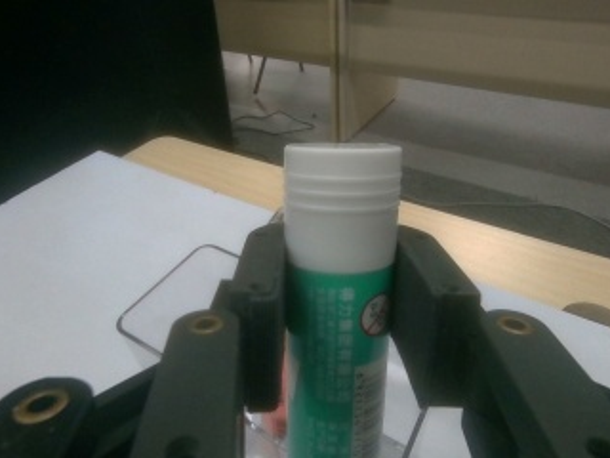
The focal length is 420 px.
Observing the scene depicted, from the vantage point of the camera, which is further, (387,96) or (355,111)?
(387,96)

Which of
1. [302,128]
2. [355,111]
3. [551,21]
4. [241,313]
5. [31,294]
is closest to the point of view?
[241,313]

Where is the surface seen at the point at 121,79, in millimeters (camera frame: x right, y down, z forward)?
(-422, -343, 941)

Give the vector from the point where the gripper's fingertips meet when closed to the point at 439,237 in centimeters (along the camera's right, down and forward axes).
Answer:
(11.8, 0.1, 27.7)

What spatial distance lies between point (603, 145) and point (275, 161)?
1390mm

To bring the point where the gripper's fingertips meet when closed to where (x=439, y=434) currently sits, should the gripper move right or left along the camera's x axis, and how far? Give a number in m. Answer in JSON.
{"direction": "right", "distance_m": 0.068}

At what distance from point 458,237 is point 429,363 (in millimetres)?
339

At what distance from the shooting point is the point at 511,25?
1.32 metres

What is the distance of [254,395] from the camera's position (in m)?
0.07

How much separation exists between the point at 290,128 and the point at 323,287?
2013 millimetres

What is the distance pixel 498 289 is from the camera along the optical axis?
31.1 cm

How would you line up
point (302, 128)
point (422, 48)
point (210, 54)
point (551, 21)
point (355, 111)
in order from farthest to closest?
point (302, 128) > point (355, 111) > point (422, 48) > point (551, 21) > point (210, 54)

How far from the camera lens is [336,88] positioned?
1.71m

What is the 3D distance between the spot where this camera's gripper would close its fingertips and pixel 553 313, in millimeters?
251

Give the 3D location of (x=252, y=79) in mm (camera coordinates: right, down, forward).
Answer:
(-324, -926, 2556)

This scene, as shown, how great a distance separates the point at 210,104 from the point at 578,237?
1.24 metres

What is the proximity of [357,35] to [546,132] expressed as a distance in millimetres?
974

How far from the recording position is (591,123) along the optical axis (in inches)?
74.92

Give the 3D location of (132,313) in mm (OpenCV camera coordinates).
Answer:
(-77, 38, 183)

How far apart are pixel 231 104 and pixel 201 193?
6.561 feet

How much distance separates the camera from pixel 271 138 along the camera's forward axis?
6.466 feet

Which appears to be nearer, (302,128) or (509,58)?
(509,58)

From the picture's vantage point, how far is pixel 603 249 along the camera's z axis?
1.30 metres

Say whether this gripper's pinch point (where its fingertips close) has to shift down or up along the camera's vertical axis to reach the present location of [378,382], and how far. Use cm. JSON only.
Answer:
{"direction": "down", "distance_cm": 2.4}

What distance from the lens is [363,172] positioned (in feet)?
0.23

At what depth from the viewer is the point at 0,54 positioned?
0.72 metres

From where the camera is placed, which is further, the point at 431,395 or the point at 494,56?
the point at 494,56
